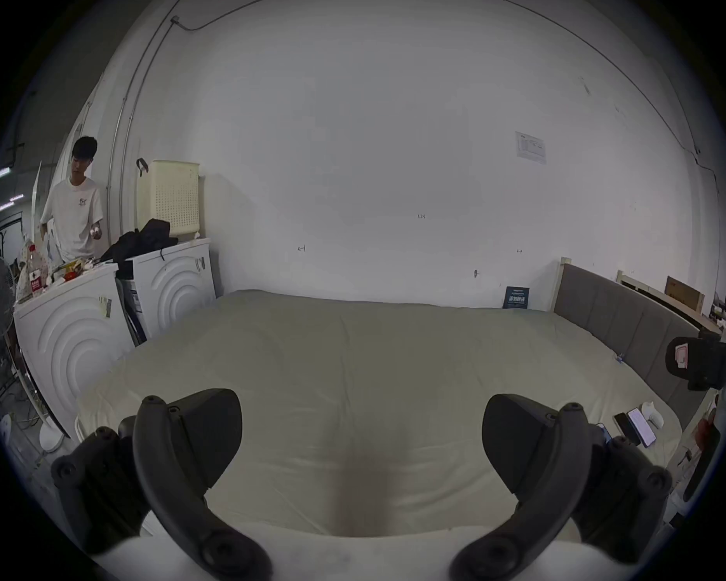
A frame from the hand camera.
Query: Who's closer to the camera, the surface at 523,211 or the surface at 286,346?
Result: The surface at 286,346.
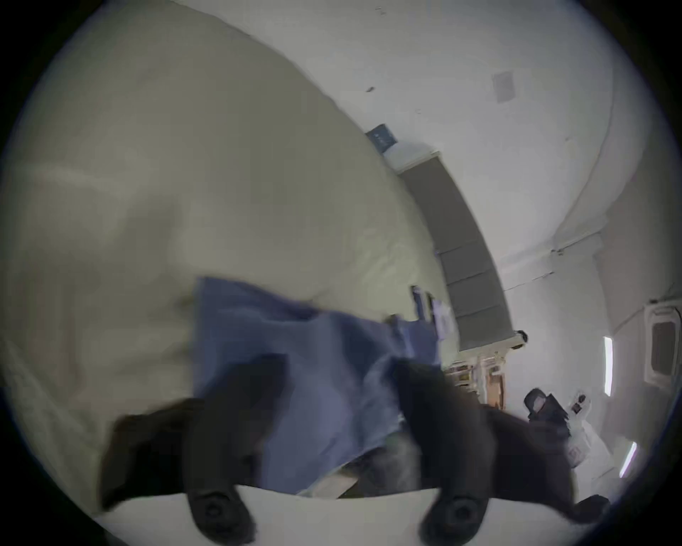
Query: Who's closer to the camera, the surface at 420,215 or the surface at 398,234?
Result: The surface at 398,234.
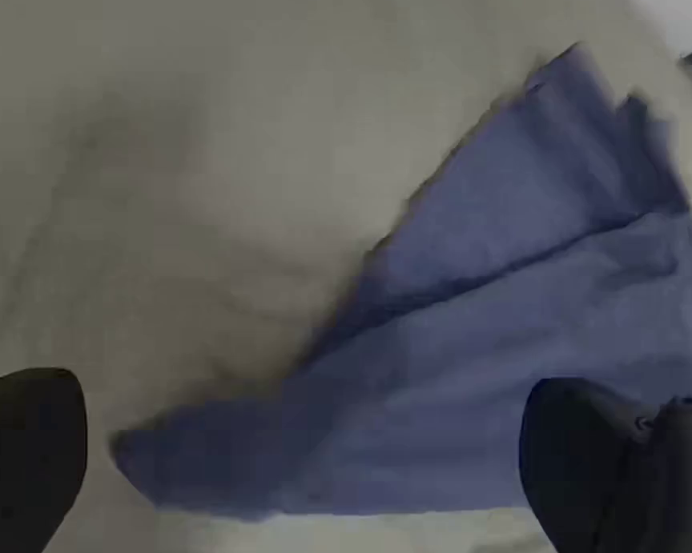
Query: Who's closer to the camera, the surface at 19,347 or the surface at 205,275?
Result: The surface at 19,347.
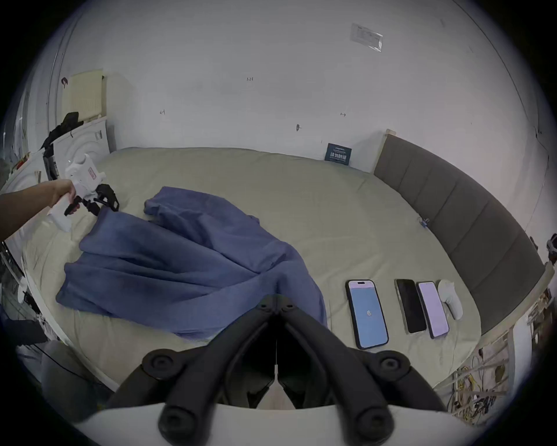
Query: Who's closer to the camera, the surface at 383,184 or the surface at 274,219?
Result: The surface at 274,219.
